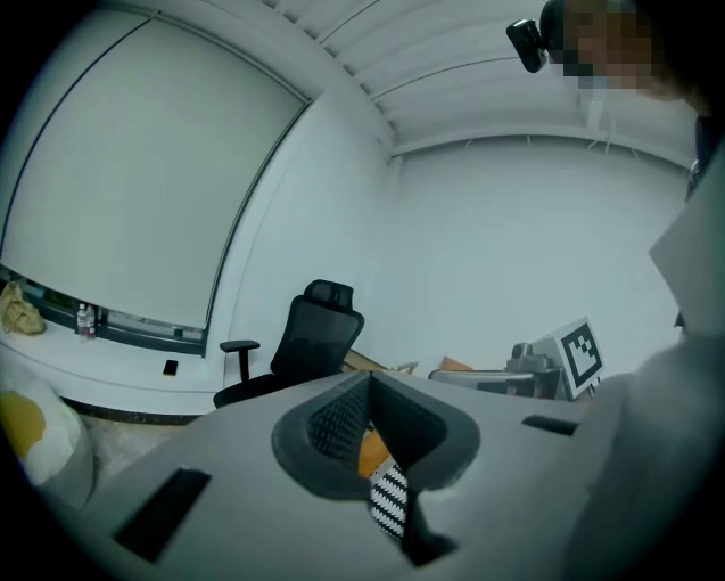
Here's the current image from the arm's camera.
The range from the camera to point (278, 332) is 42 inches.
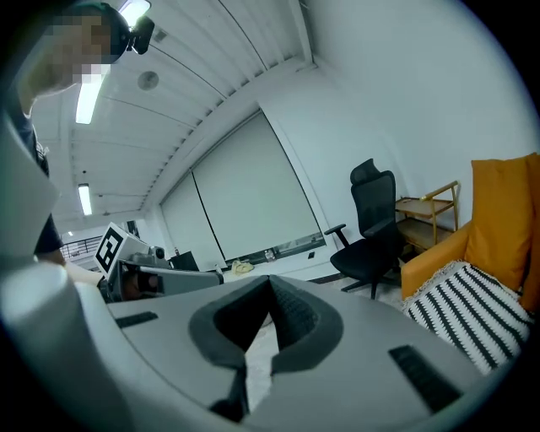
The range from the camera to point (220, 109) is 60 inches.
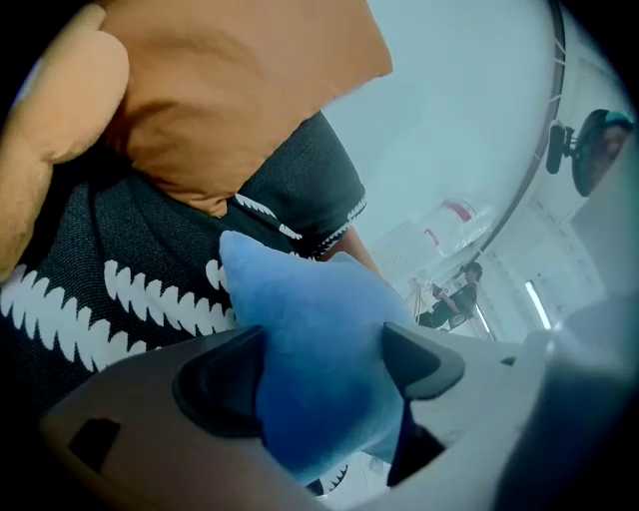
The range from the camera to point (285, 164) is 11 inches.
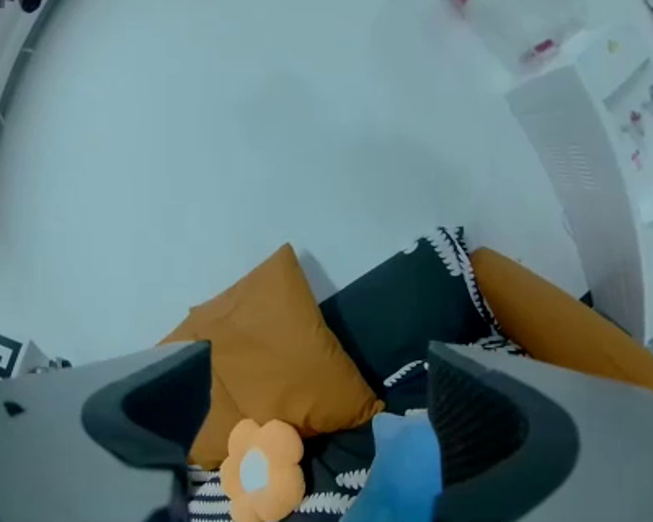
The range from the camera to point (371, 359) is 25 inches.
